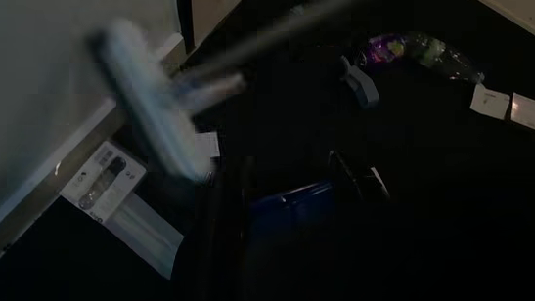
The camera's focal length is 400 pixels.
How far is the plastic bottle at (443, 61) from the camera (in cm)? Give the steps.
Real size ≈ 5.2 cm
Edge pixels: (438, 72), (450, 47)
Apparent size = √((450 − 438)² + (72 − 47)²) = 28 px
Depth = focal length × real size ÷ apparent size = 400 × 5.2 ÷ 28 = 74.3 cm
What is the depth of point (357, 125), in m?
0.745
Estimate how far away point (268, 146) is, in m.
0.712
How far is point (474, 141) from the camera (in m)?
0.759
